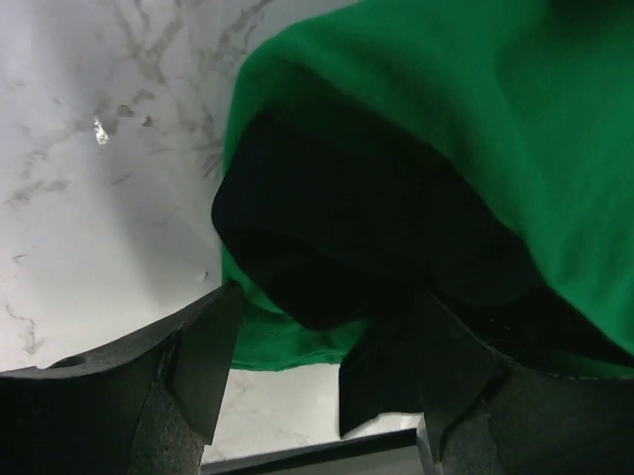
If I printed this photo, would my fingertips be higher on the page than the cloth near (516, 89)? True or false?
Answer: False.
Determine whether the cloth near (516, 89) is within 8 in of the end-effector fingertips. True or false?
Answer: True.
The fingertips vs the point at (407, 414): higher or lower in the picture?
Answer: Higher.
